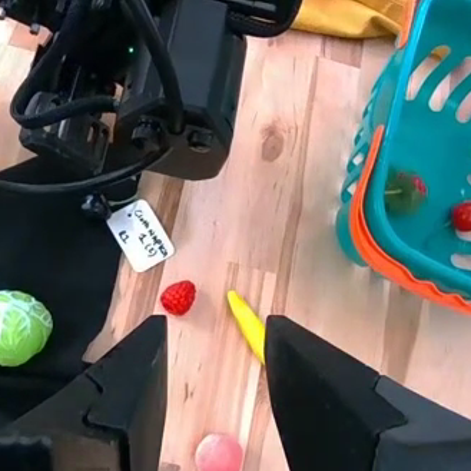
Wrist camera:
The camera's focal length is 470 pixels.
### gripper pushed 8 cm where it points... still short of the lime-green ball at (9, 328)?
yes

### Please report the up or down distance, in the wrist camera image, between the gripper's pointing line and the pink ball at (219, 458). No need to be exact.
In the gripper's frame, the pink ball at (219, 458) sits relative to its pointing line, up or down, at 18 cm down.

### How far off are the gripper fingertips from the red berry at (178, 295)? No need to be exact.
The Euclidean distance from the gripper fingertips to the red berry at (178, 295) is 23 cm.

### Let me know the depth of the pink ball at (219, 458). No need to be exact.
The distance between the lens and the pink ball at (219, 458) is 31 cm.

### Relative to where the hand is now, is the lime-green ball at (9, 328) left or right?
With the gripper as reference, the lime-green ball at (9, 328) sits to the left.

